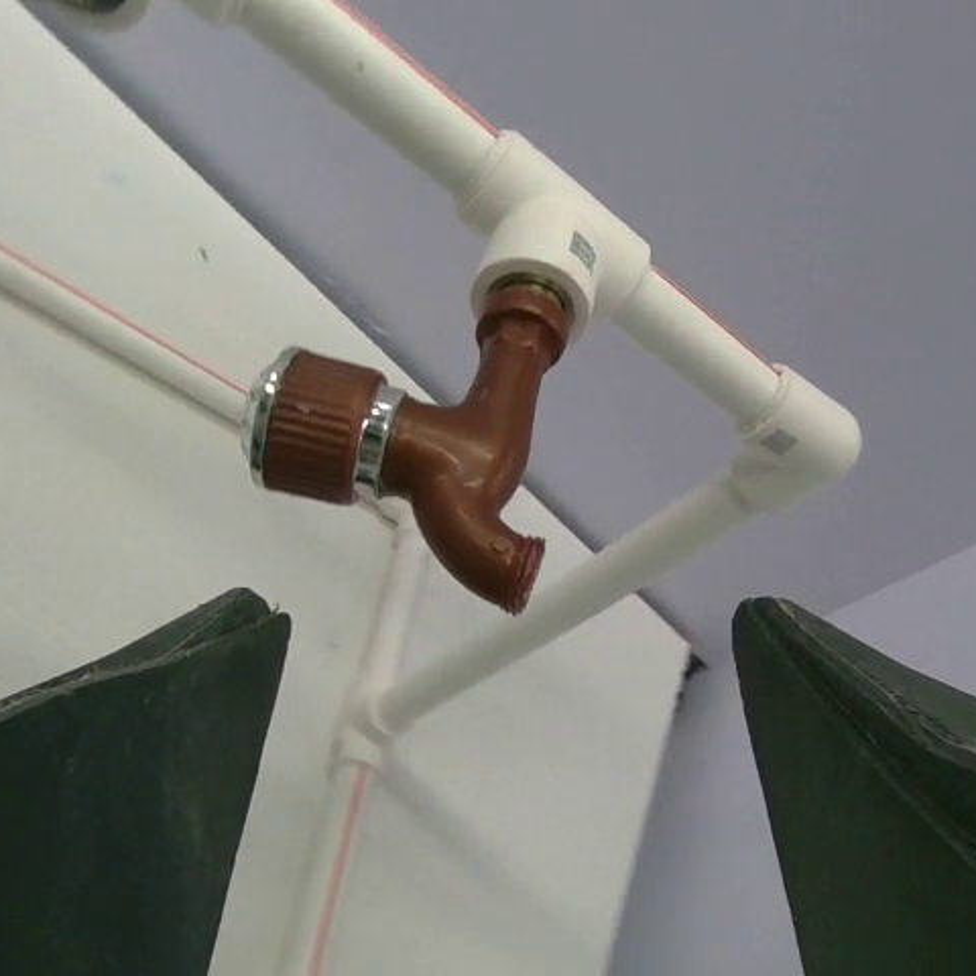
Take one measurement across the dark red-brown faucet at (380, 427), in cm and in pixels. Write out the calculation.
True size ≈ 6.9 cm
Edges: (249, 412), (530, 446)
Apparent size = sqrt((530 - 249)^2 + (446 - 412)^2) = 283 px
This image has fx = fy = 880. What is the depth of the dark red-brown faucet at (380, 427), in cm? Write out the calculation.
Depth = focal length * true size / apparent size = 880 * 6.9 / 283 = 21.5 cm
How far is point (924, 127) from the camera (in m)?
0.549
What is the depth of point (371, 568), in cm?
65.6
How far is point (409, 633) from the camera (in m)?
0.633
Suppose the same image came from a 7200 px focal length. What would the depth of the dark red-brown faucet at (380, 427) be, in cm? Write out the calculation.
Depth = focal length * true size / apparent size = 7200 * 6.9 / 283 = 175.5 cm
